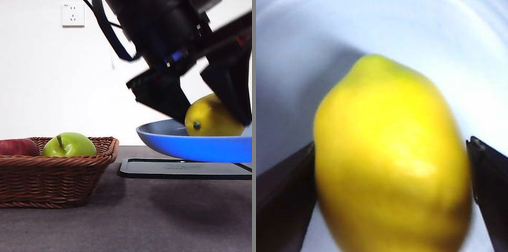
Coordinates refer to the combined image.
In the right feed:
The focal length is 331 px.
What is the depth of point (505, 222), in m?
0.090
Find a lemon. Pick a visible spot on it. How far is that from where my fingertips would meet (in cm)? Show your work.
Where the fingertips would meet: at (396, 148), depth ≈ 13.3 cm
Lemon: at (391, 158), depth ≈ 9.8 cm
Forward = object depth - fingertip depth = 9.8 - 13.3 = -3.5 cm
Right of the fingertips ≈ -0.1 cm
Down from the fingertips ≈ -0.4 cm
Distance = √(forward² + right² + down²) = √((-3.5)² + (-0.1)² + (-0.4)²) = 3.5 cm
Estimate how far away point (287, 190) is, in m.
0.093
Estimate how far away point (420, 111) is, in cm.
10.9
